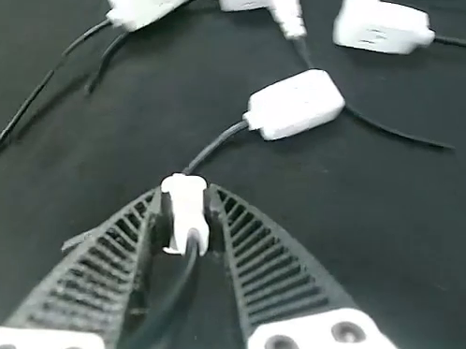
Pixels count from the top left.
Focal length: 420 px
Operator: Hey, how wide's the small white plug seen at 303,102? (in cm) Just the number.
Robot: 3.4
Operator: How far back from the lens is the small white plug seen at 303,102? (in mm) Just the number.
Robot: 259
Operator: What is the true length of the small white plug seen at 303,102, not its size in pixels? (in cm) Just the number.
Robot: 5.8
